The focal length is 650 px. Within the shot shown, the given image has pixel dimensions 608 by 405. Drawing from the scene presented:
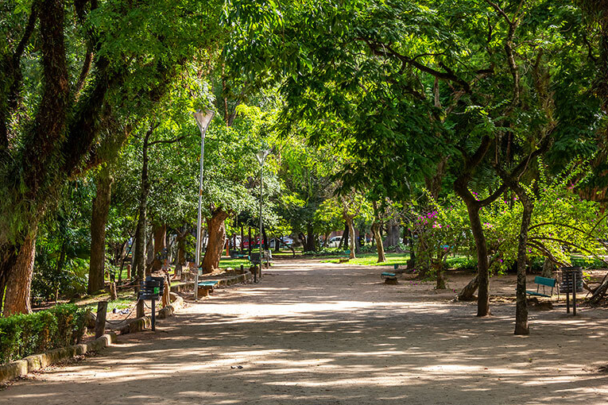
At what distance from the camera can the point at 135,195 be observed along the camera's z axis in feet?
82.2

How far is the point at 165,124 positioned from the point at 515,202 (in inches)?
401

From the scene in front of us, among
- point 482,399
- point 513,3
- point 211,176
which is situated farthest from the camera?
point 211,176

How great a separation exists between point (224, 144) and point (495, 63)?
1266 cm

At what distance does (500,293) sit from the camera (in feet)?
72.7

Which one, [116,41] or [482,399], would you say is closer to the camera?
[482,399]

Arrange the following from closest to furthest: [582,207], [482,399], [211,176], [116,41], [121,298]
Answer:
[482,399], [116,41], [582,207], [121,298], [211,176]

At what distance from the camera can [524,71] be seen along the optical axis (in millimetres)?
15654

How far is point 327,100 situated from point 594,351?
6.38 meters

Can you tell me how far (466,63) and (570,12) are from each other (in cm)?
373

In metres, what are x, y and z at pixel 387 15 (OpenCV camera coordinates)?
(1.62, -3.62, 12.58)

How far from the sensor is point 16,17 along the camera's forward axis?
42.1 ft

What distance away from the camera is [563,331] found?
1306 cm

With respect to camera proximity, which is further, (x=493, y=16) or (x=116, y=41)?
(x=493, y=16)

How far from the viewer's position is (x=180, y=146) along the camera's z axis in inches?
947

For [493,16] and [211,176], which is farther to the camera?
[211,176]

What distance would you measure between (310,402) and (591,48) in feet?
31.6

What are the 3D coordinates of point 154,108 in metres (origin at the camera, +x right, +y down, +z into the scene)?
(-3.40, -2.14, 14.79)

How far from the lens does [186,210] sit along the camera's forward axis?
2568 centimetres

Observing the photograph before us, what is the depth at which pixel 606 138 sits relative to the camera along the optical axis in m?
8.76

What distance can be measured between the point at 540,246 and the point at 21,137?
42.5 ft

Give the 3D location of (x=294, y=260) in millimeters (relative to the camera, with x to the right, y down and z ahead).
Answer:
(-851, 5140, 57927)

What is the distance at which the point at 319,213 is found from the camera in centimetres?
5040
